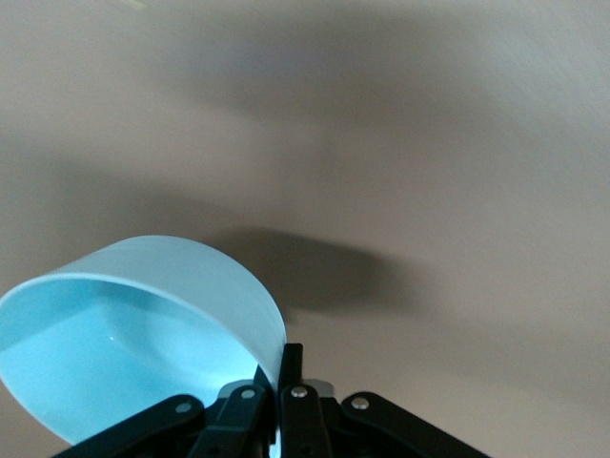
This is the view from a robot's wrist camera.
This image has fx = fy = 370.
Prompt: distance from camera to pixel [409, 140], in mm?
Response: 152 millimetres

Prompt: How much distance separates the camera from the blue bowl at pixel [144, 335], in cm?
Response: 18.2 centimetres

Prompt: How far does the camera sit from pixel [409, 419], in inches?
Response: 4.0 inches

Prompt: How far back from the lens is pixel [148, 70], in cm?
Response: 16.7 centimetres

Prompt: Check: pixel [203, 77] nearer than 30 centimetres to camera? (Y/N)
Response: Y

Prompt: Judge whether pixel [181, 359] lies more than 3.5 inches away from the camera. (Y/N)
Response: Y

